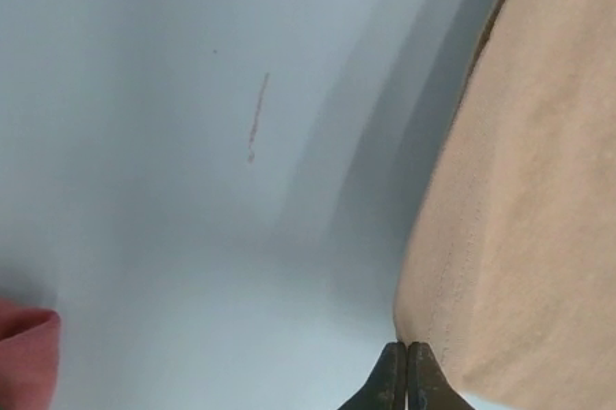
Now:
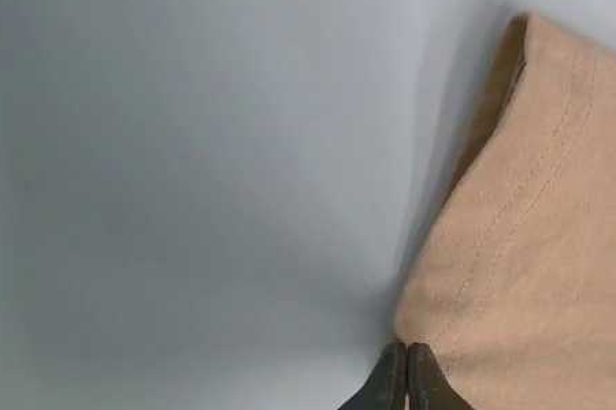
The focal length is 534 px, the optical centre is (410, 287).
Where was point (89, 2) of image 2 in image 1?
out of view
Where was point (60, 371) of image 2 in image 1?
out of view
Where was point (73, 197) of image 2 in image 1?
out of view
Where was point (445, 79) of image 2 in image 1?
out of view
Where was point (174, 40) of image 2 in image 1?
out of view
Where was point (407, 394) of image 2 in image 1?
on the gripper
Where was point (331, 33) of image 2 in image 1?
out of view
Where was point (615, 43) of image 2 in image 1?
out of view
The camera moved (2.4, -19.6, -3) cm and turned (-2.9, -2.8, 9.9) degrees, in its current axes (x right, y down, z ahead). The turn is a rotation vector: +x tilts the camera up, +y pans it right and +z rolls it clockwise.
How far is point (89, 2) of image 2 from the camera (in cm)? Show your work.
Match in image 1: out of view, so can't triangulate
Depth ≈ 11.0 cm
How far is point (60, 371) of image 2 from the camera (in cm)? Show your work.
Match in image 1: out of view, so can't triangulate
Depth ≈ 13.1 cm
